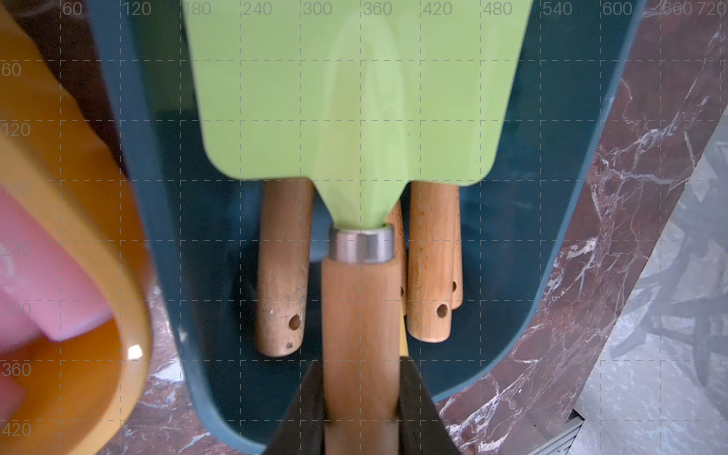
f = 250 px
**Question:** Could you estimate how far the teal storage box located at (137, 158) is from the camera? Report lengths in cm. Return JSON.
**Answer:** {"value_cm": 5.2}

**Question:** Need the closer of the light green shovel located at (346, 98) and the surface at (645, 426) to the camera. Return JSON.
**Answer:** {"value": "light green shovel located at (346, 98)"}

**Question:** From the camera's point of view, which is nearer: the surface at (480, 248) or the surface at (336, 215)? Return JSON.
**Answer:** {"value": "surface at (336, 215)"}

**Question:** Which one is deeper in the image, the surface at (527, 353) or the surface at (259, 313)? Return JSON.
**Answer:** {"value": "surface at (527, 353)"}

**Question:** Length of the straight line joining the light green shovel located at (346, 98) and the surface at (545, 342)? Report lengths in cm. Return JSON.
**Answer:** {"value_cm": 39.2}

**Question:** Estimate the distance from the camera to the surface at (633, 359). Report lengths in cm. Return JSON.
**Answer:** {"value_cm": 44.1}

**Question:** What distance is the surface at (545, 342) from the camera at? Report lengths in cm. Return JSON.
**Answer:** {"value_cm": 32.4}

